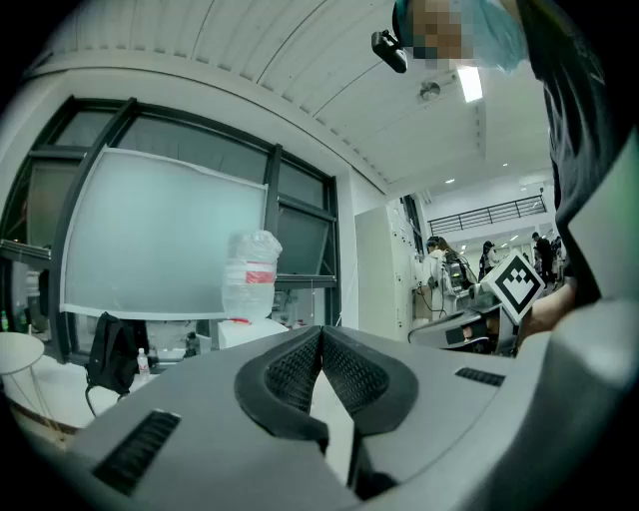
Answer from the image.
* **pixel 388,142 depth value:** 79.8 inches
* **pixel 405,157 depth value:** 91.5 inches
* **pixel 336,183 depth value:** 92.7 inches
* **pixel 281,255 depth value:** 64.9 inches
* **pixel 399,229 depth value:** 72.2 inches
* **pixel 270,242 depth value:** 30.7 inches
